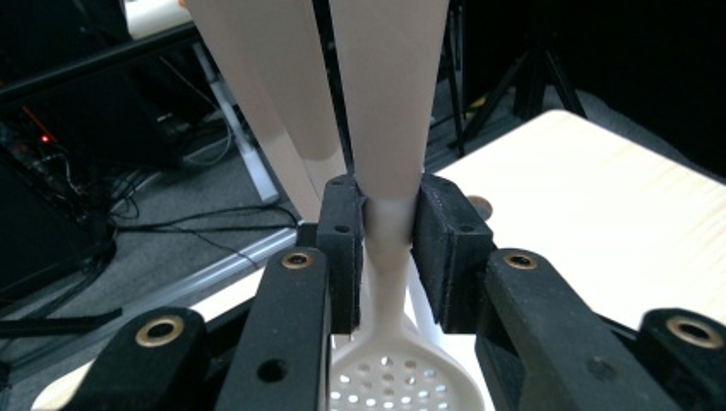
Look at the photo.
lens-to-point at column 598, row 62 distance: 1358 millimetres.
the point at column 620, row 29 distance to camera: 1223 millimetres.
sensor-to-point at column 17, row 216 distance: 1173 millimetres.
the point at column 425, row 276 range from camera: 95 millimetres.
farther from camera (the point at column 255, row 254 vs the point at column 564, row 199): The point at column 255, row 254.
